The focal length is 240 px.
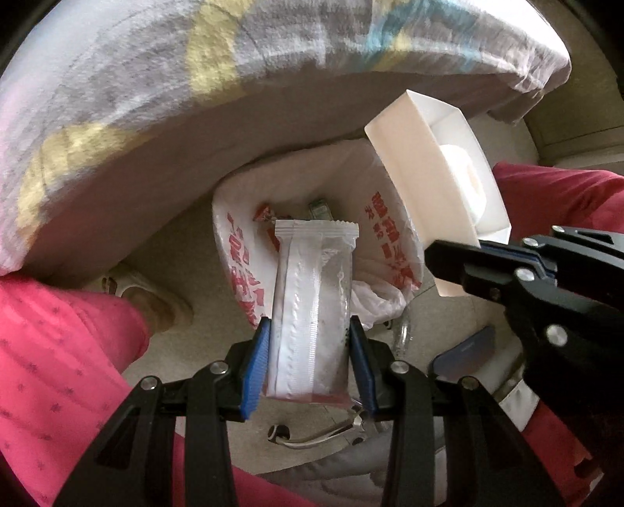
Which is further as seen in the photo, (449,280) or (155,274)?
(155,274)

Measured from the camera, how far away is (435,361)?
1.739 ft

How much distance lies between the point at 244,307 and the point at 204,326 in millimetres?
280

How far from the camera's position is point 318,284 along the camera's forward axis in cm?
11.9

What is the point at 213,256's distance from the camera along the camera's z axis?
0.467m

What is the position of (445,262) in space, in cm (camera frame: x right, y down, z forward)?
(5.8, 0.0, 9.1)

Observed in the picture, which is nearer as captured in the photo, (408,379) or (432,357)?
(408,379)

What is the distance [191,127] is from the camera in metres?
0.084

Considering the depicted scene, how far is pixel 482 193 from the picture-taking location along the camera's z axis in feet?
0.371

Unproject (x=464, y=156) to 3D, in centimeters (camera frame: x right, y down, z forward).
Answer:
(9.1, -6.3, 11.0)

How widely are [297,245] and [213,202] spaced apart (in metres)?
0.169

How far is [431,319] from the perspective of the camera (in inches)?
21.09

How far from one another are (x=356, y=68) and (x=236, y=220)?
0.868 ft

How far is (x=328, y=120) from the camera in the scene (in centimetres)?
17.6

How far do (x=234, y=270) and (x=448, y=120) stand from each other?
0.252 metres

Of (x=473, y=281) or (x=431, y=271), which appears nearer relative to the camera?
(x=473, y=281)

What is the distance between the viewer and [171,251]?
45.4 centimetres
